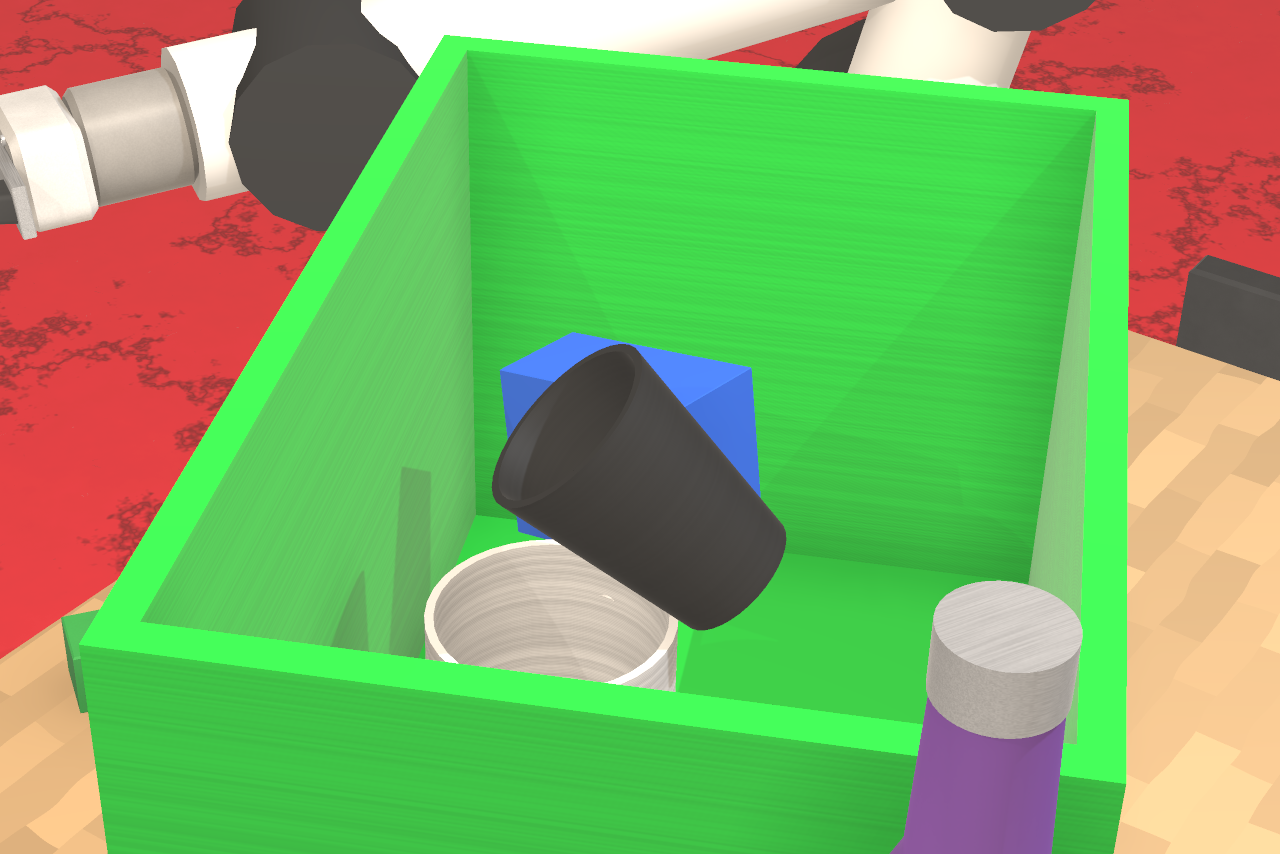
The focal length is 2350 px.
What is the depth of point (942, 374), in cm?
93.3
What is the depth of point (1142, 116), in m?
3.215
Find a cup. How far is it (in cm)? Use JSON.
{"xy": [640, 490], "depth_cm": 71.7}
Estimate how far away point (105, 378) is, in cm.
260.1
